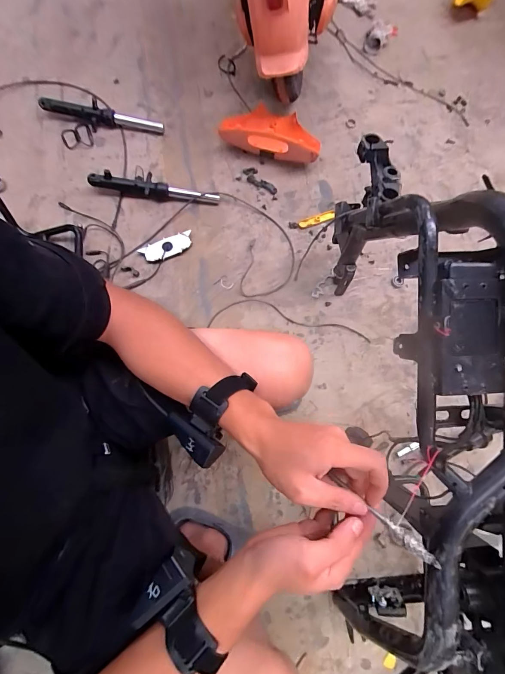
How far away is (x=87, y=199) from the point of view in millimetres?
944

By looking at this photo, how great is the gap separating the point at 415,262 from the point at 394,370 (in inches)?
21.50

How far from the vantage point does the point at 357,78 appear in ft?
3.937

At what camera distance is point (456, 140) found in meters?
1.102

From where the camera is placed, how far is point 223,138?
1.029 meters

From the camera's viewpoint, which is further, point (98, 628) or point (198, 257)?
point (198, 257)

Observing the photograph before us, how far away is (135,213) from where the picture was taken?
3.099 feet

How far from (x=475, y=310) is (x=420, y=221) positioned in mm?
110

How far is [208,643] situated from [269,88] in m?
1.346

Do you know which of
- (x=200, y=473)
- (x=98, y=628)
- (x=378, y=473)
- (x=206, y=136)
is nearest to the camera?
(x=378, y=473)

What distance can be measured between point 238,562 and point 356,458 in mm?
150

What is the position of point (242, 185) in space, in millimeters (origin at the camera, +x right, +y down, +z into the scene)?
(-30, -457, 1004)

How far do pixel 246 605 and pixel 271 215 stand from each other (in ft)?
2.954

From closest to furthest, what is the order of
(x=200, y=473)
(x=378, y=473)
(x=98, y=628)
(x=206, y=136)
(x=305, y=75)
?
(x=378, y=473) → (x=98, y=628) → (x=200, y=473) → (x=206, y=136) → (x=305, y=75)

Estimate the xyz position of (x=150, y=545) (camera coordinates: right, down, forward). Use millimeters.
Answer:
(-130, 264, 424)

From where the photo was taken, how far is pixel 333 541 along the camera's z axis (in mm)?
287

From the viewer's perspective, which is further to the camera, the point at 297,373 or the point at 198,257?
the point at 198,257

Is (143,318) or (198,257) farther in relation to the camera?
(198,257)

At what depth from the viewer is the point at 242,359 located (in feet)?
1.314

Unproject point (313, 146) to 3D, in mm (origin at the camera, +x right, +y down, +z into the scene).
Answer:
(188, -590, 1034)

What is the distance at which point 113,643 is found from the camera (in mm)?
359

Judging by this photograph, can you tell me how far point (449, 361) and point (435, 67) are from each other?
1382 mm

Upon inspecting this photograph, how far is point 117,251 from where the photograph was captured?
2.961 feet
